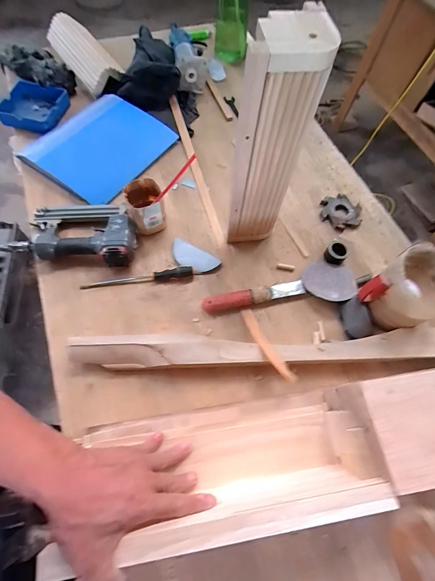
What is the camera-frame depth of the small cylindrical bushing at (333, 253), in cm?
65.1
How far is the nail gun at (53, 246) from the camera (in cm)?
63.2
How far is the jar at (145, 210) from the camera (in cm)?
63.9
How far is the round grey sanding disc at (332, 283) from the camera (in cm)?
61.9
